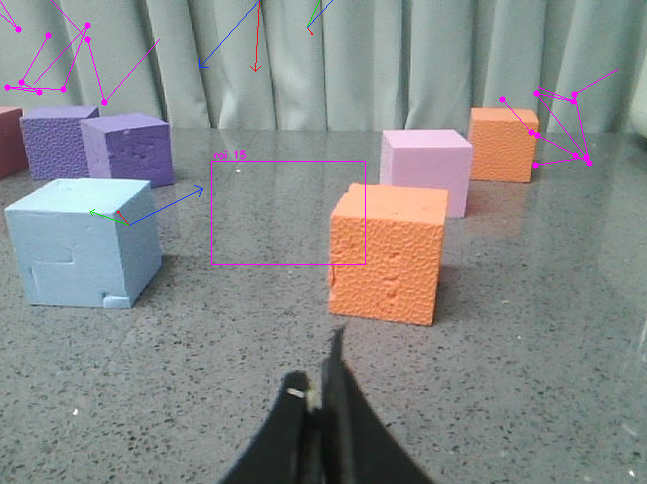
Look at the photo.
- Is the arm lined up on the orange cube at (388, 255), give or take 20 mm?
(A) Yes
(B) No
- (B)
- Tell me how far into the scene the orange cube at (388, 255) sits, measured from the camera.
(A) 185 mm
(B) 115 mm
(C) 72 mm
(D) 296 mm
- (D)
